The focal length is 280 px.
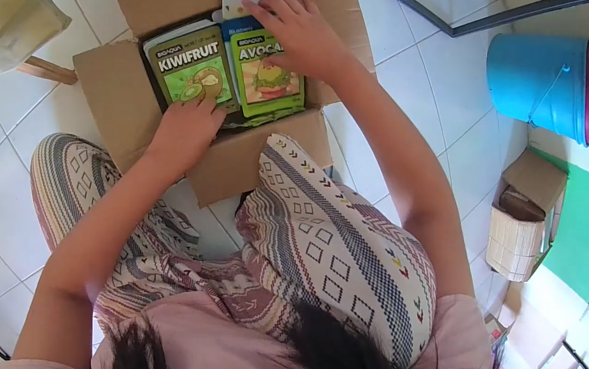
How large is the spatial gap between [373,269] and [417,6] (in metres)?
0.641

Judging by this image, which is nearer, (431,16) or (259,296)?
(259,296)

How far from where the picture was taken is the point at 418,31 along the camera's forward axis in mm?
566

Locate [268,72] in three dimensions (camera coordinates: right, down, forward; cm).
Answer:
(-3.7, -17.8, 43.0)

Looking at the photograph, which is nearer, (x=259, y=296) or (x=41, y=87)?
(x=259, y=296)

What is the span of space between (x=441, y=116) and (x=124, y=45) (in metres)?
0.730

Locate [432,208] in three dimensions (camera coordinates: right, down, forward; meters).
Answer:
(0.161, 0.029, 0.300)

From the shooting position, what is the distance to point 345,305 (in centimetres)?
19.3

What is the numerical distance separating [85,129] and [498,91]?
115.4cm

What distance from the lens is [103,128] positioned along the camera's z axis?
30.2 cm

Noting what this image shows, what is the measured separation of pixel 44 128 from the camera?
39.5cm

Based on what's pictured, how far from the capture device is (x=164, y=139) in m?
0.328

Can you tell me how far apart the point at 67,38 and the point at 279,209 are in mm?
495

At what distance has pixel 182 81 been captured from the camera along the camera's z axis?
1.262ft

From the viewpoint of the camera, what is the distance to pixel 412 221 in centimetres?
32.4

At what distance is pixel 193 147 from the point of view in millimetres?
343

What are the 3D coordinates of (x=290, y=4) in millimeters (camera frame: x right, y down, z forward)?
(4, -236, 323)

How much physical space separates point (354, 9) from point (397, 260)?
1.170 feet

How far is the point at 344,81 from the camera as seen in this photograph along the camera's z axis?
344 mm

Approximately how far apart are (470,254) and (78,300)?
1237mm

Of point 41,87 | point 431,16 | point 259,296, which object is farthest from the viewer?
point 431,16

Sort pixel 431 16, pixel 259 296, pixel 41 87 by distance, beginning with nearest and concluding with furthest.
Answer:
1. pixel 259 296
2. pixel 41 87
3. pixel 431 16
